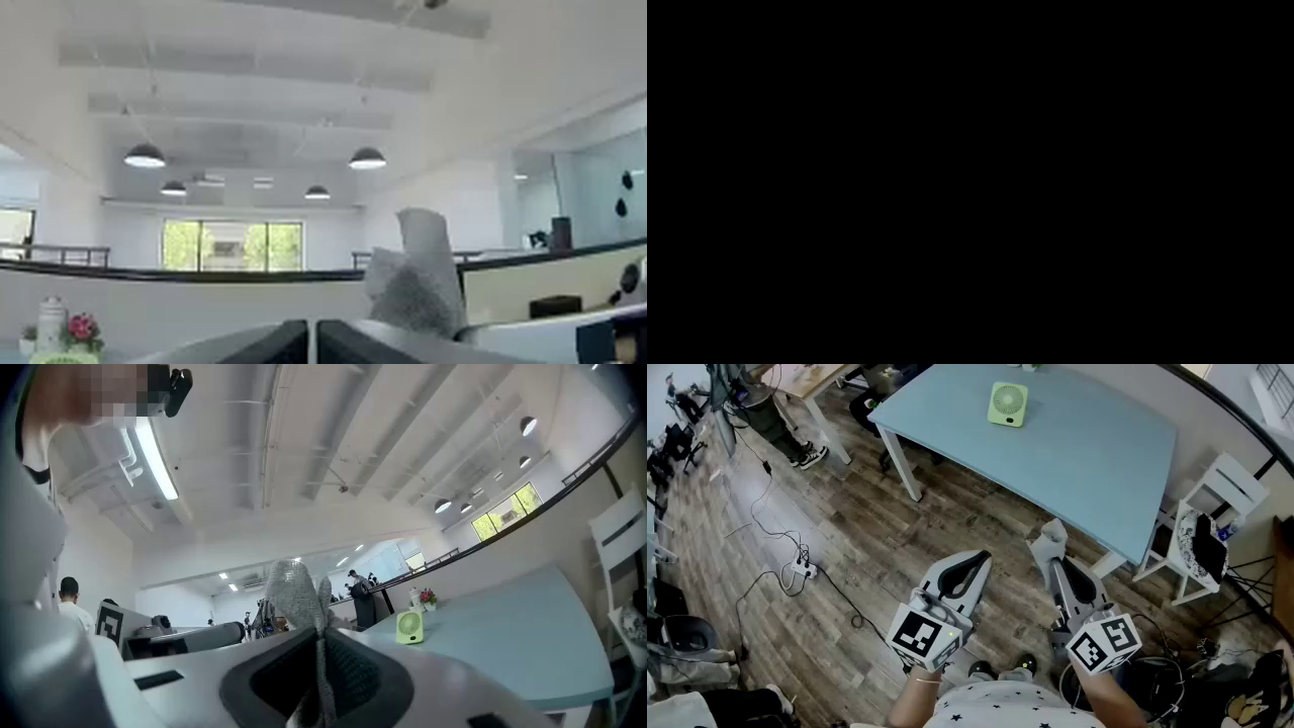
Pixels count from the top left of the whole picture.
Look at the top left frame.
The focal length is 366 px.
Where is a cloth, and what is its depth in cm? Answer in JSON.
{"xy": [418, 282], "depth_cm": 18.4}
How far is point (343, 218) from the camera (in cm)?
625.5
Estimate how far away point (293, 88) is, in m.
5.542
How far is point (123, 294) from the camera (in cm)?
104.2
